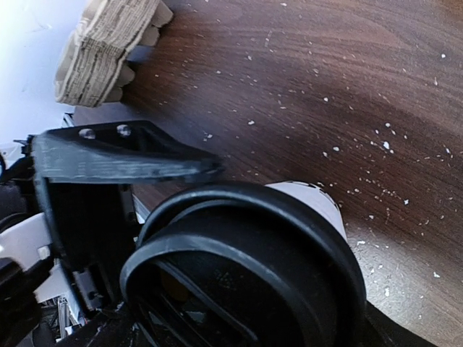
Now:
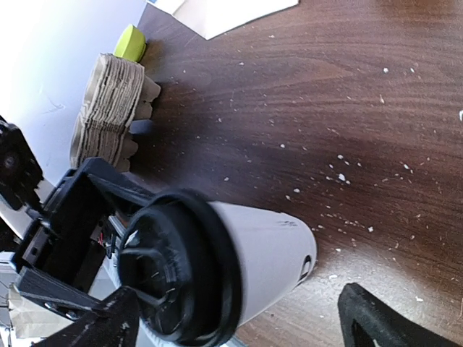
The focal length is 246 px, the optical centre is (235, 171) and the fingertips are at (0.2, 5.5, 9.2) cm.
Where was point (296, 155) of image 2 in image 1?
[341, 112]
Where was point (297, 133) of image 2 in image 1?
[344, 90]
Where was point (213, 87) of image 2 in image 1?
[243, 21]
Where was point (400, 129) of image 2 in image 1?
[448, 114]
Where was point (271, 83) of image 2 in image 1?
[320, 32]
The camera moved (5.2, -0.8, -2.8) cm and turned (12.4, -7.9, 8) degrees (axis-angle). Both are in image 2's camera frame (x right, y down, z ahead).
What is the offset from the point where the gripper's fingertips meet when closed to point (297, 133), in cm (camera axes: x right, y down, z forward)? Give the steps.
Match in image 1: (344, 90)
Lens distortion: too large to triangulate
Depth ≈ 20.3 cm
Right of the camera ≈ 5.3 cm
Down from the camera ≈ -3.3 cm
Offset = (right, down, depth) − fingertips = (5.3, -3.3, 20.3) − (0.2, 5.5, 9.2) = (5.1, -8.8, 11.1) cm
Between the fingers? no
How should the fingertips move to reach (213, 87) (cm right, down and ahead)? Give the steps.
Match in image 1: (243, 21)
Lens distortion: large, but it has little effect on this depth
With the camera's turn undone = (243, 21) rotated by (-12.4, 7.9, -8) degrees = (259, 84)
Parallax in x = 259 − 213 = 46 px
Pixels from centre = 259 − 235 = 24 px
Depth = (focal length × move right − pixels from centre × move ahead) ÷ parallax = (246 × 5.2 − 24 × (-2.8)) ÷ 46 = (1279.2 − (-67.2)) ÷ 46 = 1346.4 ÷ 46 = 29.3 cm
Right of the camera ≈ -2.8 cm
Down from the camera ≈ -10.5 cm
Offset = (right, down, depth) − fingertips = (-2.8, -10.5, 29.3) − (0.2, 5.5, 9.2) = (-3.0, -16.0, 20.1) cm
Between the fingers? no
